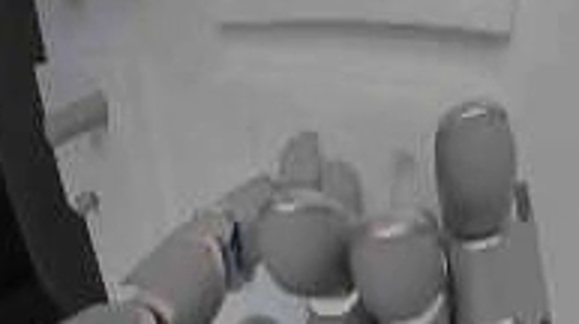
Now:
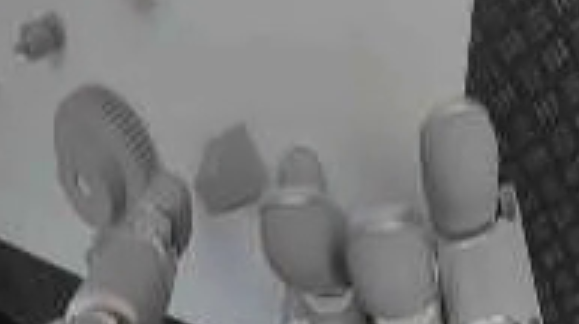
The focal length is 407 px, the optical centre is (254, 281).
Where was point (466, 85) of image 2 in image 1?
out of view
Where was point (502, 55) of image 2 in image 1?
out of view
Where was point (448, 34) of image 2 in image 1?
out of view
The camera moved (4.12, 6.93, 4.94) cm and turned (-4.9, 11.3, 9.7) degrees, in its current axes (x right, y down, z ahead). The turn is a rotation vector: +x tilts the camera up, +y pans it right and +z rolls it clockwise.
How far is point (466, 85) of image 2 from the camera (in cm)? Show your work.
Match in image 1: out of view, so can't triangulate
Estimated depth ~ 9.7 cm
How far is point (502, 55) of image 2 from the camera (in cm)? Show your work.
Match in image 1: out of view, so can't triangulate
Estimated depth ~ 8.6 cm
